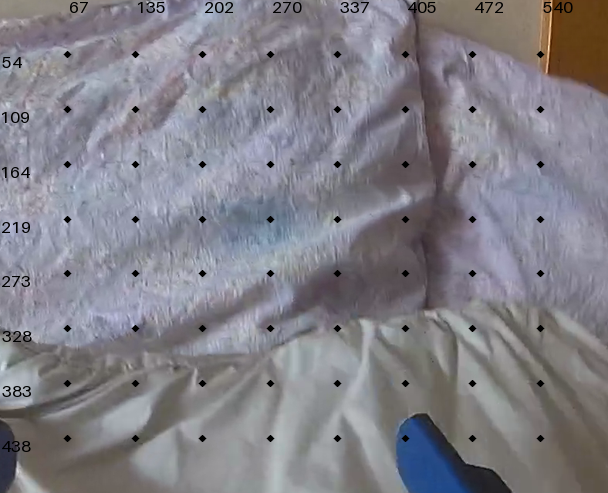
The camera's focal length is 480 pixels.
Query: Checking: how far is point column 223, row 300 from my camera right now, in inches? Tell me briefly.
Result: 12in, roughly.
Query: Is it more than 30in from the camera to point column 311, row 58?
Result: Nope.
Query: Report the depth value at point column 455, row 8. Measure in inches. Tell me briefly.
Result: The depth is 18in.
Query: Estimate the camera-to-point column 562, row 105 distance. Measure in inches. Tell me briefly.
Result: It's about 16in away.
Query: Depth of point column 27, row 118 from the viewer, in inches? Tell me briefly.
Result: The depth is 11in.
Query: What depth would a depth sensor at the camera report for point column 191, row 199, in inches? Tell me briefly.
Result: 12in from the camera.
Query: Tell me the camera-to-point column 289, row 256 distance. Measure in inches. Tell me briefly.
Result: Somewhere near 13in.
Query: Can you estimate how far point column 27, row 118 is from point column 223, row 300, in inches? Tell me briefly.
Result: It's about 8in.
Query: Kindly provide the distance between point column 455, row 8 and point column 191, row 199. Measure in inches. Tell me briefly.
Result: 15in
